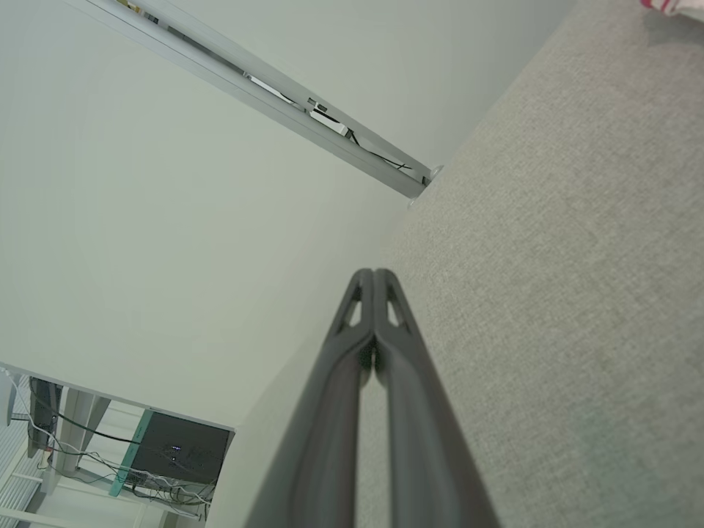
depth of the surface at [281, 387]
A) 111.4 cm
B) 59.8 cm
B
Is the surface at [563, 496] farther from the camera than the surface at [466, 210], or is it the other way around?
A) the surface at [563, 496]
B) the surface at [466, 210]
B
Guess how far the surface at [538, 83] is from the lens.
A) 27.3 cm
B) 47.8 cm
A
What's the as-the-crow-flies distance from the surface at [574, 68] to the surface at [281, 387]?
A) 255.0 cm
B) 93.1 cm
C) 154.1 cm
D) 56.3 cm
D
